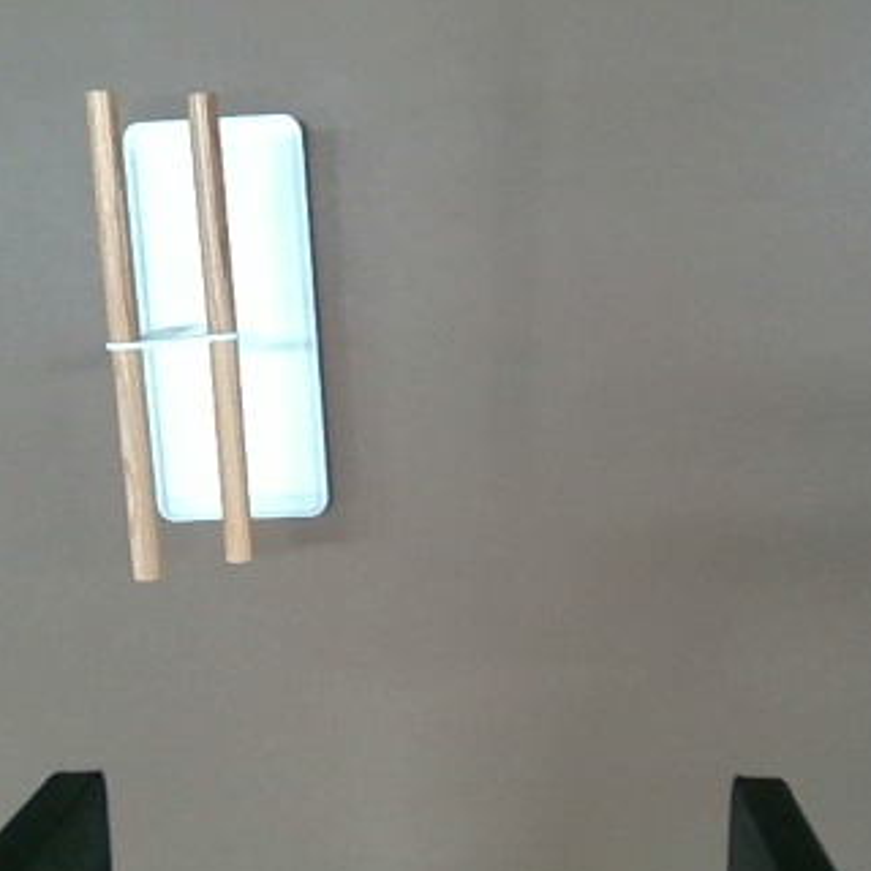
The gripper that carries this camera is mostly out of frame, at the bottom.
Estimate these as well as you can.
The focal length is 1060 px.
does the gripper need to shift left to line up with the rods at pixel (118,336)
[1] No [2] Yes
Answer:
[2]
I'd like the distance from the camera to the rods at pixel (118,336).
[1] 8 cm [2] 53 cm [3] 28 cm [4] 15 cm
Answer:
[2]
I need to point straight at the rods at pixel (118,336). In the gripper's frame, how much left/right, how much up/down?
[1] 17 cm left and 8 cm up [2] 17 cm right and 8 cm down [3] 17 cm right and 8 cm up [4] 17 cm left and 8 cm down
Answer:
[1]
